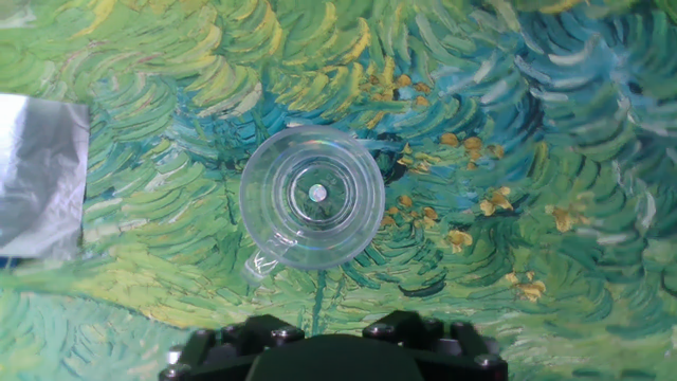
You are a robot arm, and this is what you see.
the point at (x=151, y=337) depth (from camera) - 0.393 m.
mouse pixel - No mouse in view.
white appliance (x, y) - White appliance not found.
depth at the cup - 0.394 m.
